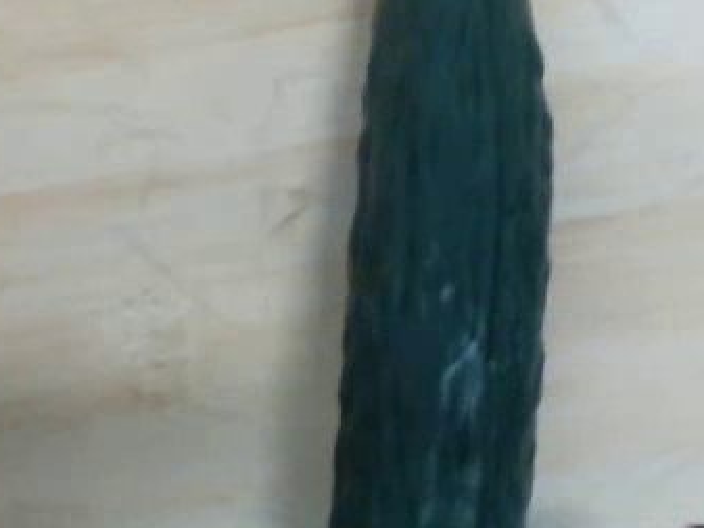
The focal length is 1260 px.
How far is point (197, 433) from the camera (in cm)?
25.7
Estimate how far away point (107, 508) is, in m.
0.258
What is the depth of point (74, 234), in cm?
26.6
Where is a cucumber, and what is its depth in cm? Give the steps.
Position in the image: (448, 501)
Edge pixels: (344, 348), (542, 360)
Apparent span = √((542 - 344)² + (360 - 348)²) = 198 px
Physical span ≈ 3.3 cm
Depth = focal length · physical span / apparent span = 1260 · 3.3 / 198 = 21.0 cm
